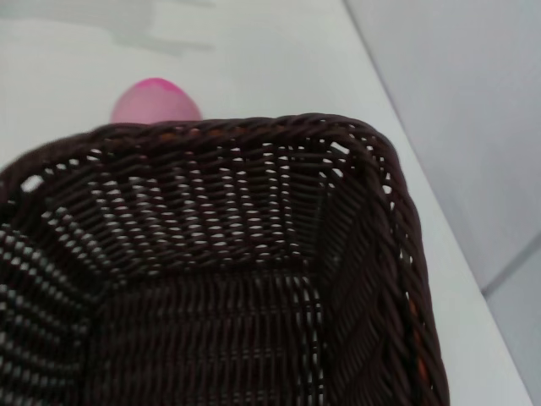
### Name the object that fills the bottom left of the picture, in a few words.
a dark brown woven basket

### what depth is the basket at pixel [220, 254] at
Approx. 36.6 cm

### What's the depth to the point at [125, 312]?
Approx. 34.7 cm

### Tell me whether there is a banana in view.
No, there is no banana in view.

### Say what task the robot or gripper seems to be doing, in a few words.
possibly placing or picking up an item

